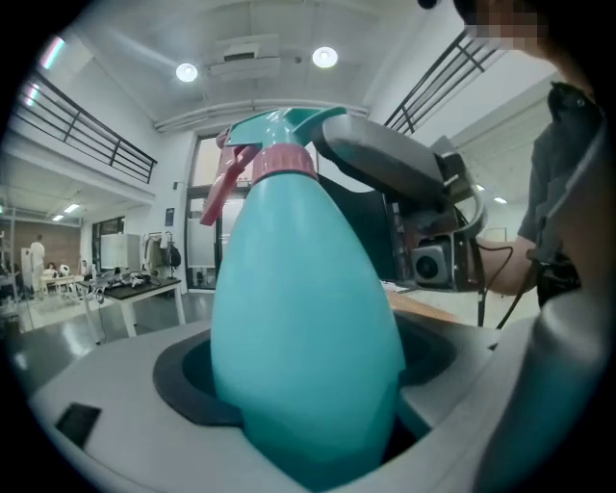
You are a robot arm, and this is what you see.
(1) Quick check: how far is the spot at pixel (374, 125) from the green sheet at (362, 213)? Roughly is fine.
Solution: Not visible
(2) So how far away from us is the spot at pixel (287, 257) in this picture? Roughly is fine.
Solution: 44mm
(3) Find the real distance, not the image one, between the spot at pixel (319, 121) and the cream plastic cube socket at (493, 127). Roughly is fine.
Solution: Cream plastic cube socket not visible
